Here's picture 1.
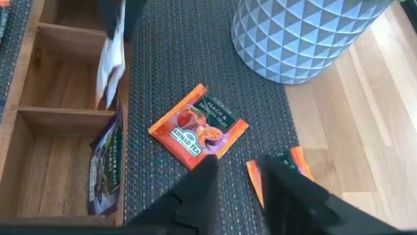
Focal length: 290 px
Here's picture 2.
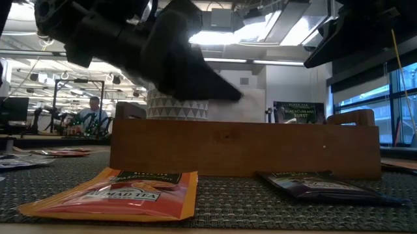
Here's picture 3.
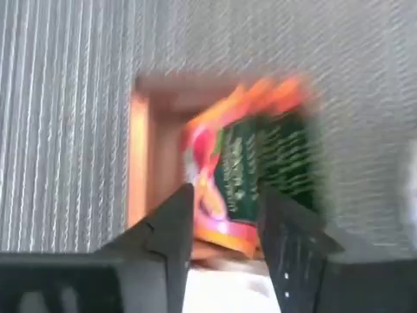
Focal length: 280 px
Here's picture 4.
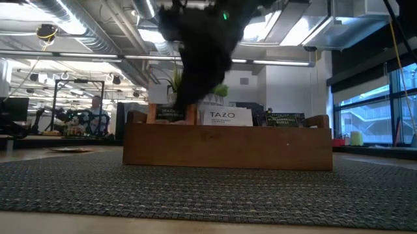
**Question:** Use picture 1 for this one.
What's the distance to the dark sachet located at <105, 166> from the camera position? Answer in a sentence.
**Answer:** Its depth is about 20.0 centimeters.

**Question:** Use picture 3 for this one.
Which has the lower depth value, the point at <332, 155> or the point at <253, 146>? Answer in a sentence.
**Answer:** The closer one is the point at <253, 146>.

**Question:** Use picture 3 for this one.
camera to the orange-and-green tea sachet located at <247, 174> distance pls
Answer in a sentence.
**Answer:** It's about 12.5 centimeters away.

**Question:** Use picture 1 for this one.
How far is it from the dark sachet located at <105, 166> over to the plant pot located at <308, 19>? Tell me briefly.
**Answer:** 21.0 centimeters

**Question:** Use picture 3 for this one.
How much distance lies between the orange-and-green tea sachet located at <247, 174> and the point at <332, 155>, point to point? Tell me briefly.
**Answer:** Roughly 8.4 centimeters in a straight line.

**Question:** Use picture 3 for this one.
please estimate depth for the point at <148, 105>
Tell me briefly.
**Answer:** Depth: 13.2 centimeters.

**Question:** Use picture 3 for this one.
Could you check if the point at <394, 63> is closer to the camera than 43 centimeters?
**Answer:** Yes.

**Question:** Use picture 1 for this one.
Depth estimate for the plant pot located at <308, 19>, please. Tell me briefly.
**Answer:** 25.9 centimeters, roughly.

